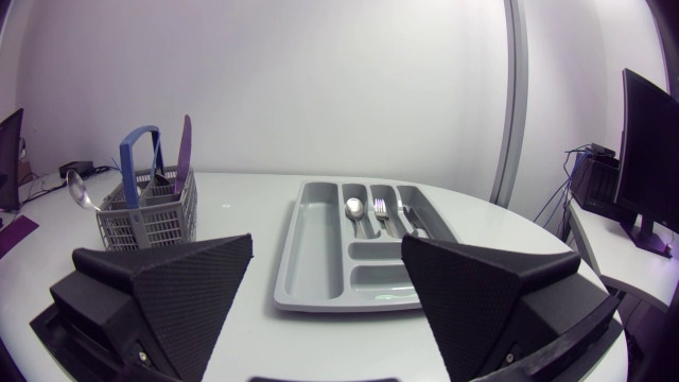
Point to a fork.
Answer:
(381,213)

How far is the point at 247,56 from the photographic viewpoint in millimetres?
697

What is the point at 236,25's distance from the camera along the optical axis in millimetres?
655

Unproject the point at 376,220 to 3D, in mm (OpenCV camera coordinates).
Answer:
(91, 81, 465)

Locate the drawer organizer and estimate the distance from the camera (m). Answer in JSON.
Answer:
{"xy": [319, 249], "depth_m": 0.404}

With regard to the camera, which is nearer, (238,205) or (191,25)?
(238,205)

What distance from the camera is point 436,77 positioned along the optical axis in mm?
726

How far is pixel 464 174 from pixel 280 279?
818 millimetres

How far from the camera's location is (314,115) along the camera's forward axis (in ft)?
2.520

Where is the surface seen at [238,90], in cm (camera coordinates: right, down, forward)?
(-30.7, -29.6, 73.2)

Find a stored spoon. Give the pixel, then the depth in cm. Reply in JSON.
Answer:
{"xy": [355, 208], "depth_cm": 53.0}

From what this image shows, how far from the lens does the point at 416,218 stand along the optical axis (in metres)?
0.515

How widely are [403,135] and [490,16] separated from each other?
0.643 meters

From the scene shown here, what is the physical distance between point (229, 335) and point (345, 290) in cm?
15.1

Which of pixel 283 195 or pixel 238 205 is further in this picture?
pixel 283 195

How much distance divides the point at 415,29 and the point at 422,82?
193mm

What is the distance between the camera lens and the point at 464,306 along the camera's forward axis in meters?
0.061

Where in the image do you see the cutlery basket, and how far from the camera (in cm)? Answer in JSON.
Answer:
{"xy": [150, 216], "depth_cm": 26.1}

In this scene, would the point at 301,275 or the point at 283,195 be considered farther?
the point at 283,195

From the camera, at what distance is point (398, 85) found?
2.421ft

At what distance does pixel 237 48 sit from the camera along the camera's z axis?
26.91 inches
